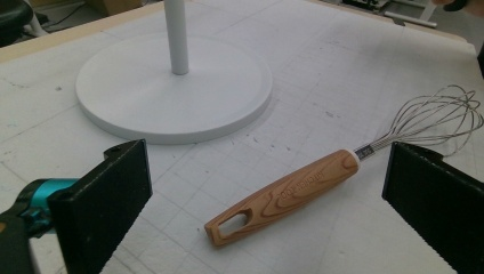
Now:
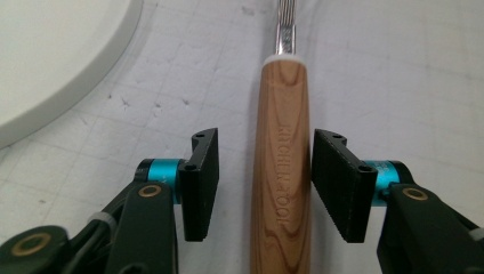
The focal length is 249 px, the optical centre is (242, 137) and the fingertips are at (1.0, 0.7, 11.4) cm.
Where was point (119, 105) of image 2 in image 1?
[252, 140]
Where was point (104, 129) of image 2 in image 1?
[242, 149]
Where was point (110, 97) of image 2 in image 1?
[247, 135]
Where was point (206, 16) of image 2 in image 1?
[304, 111]
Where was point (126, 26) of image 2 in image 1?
[263, 105]
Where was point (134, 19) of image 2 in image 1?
[266, 104]
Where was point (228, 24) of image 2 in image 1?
[317, 118]
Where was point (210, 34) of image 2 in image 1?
[306, 120]
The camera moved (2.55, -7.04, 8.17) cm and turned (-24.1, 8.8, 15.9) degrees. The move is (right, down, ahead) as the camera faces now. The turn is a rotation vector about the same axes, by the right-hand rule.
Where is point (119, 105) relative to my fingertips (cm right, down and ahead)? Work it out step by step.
In image 1: (252, 140)
Lens distortion: small
Without the rotation = (252, 140) rotated by (24.1, -8.8, -15.9) degrees = (198, 33)
Parallax in x = 198 - 119 = 79 px
Pixels from centre = 198 - 242 = -44 px
Depth = (focal length * move right - pixels from centre * move ahead) / parallax = (249 * 2.55 - (-44) * 8.17) / 79 = (634.95 - (-359.48)) / 79 = 994.43 / 79 = 12.6 cm
Right of the camera = (x - centre x) * depth / focal length = (119 - 242) * 12.6 / 249 = -6.2 cm
Down from the camera = (y - centre y) * depth / focal length = (105 - 137) * 12.6 / 249 = -1.6 cm
Offset = (right, down, depth) - fingertips = (-6.2, -1.6, 12.6) - (1.0, 0.7, 11.4) = (-7.2, -2.3, 1.2) cm
If I closed now, would that point be between the fingertips? no
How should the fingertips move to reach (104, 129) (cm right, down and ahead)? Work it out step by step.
In image 1: (242, 149)
Lens distortion: small
Without the rotation = (242, 149) rotated by (24.1, -8.8, -15.9) degrees = (190, 46)
Parallax in x = 190 - 104 = 86 px
Pixels from centre = 190 - 242 = -52 px
Depth = (focal length * move right - pixels from centre * move ahead) / parallax = (249 * 2.55 - (-52) * 8.17) / 86 = (634.95 - (-424.84)) / 86 = 1059.79 / 86 = 12.3 cm
Right of the camera = (x - centre x) * depth / focal length = (104 - 242) * 12.3 / 249 = -6.8 cm
Down from the camera = (y - centre y) * depth / focal length = (129 - 137) * 12.3 / 249 = -0.4 cm
Offset = (right, down, depth) - fingertips = (-6.8, -0.4, 12.3) - (1.0, 0.7, 11.4) = (-7.8, -1.1, 0.9) cm
If I closed now, would that point be between the fingertips? no
